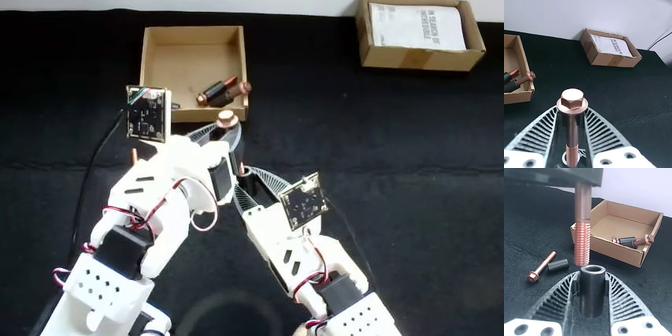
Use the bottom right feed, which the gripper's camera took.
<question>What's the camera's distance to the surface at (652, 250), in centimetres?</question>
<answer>Roughly 31.3 cm from the viewpoint.</answer>
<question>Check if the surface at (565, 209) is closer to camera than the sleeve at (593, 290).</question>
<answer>nope</answer>
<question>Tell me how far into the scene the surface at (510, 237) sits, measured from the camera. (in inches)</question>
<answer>Around 14.1 in.</answer>
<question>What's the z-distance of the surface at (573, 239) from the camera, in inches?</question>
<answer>Estimated at 12.9 in.</answer>
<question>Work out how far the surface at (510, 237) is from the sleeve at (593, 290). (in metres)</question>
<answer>Around 0.303 m.</answer>
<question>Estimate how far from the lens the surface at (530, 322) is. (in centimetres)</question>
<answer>Somewhere near 7.6 cm.</answer>
